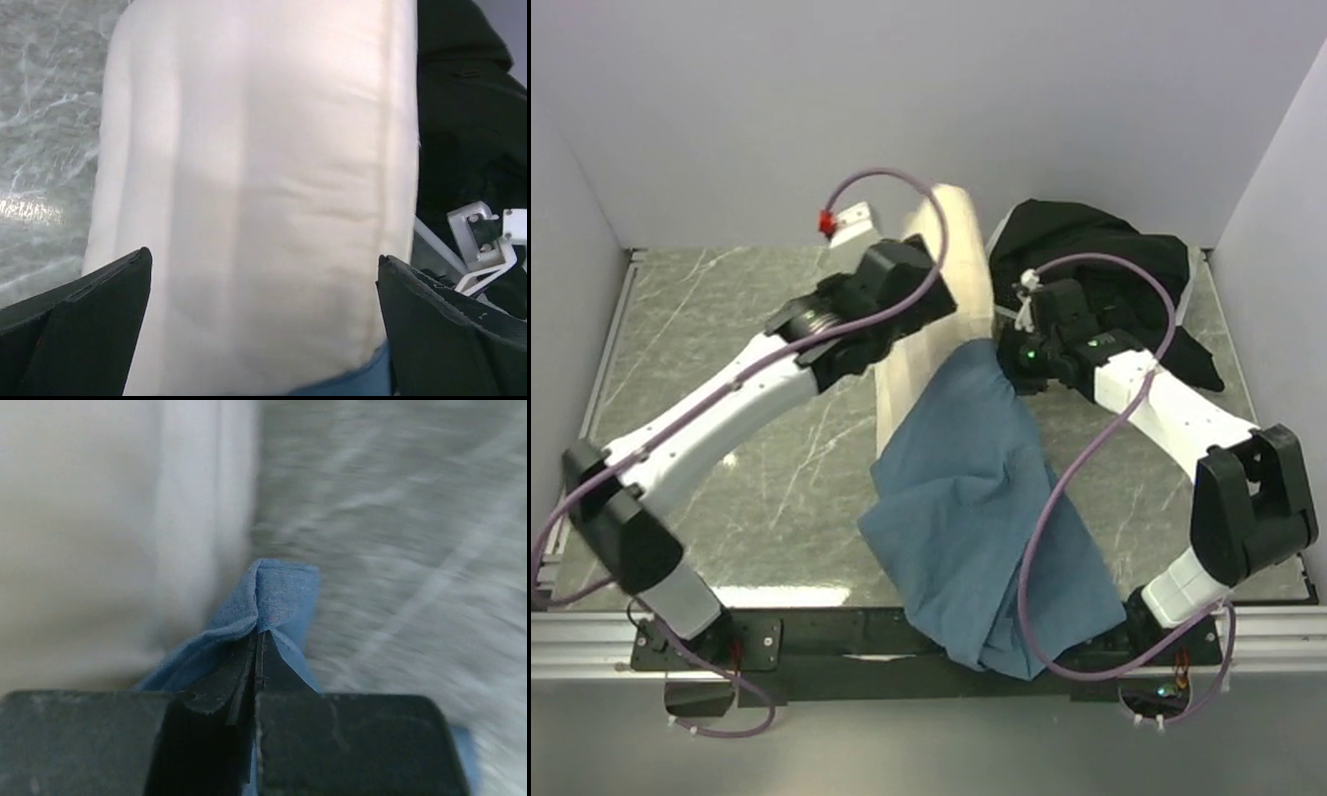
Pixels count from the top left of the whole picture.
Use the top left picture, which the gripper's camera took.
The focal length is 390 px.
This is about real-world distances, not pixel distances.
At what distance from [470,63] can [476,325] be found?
44.1 centimetres

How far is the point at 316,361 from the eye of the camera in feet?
0.58

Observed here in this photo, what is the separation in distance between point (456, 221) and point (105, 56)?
36.6 centimetres

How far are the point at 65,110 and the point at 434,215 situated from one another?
0.41m

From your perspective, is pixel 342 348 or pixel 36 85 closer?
pixel 342 348

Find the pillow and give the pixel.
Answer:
(251, 164)

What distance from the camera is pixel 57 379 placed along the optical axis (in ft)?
0.29

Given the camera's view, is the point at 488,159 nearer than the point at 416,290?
No

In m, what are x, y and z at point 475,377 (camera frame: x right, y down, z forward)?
(0.041, 0.035, 0.072)

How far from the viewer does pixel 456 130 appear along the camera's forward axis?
1.187 ft

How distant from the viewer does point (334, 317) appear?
179 mm

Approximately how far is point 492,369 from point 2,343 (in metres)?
0.09

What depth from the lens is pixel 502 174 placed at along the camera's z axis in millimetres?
420

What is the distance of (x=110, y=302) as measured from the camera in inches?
4.48

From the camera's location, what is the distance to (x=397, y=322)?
12.2 centimetres

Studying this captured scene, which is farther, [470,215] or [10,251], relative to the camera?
[10,251]

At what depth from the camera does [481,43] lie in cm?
44.5

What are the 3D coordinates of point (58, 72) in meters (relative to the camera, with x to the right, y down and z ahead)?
(-0.198, -0.121, 0.386)
